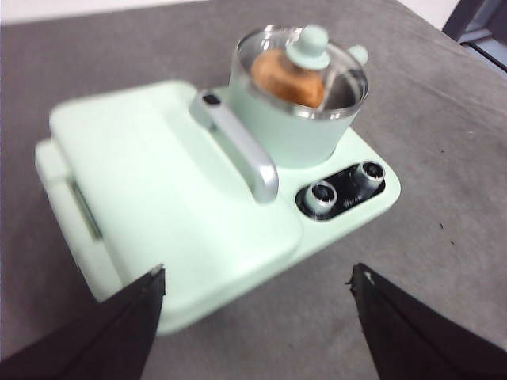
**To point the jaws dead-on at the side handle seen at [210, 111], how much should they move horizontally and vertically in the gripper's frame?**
left: 51 mm; up: 19 mm

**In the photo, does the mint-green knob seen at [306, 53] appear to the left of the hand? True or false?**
false

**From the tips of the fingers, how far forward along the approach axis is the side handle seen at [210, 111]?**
264 mm

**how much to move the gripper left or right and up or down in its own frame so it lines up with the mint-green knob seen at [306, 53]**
right: 49 mm; up: 73 mm

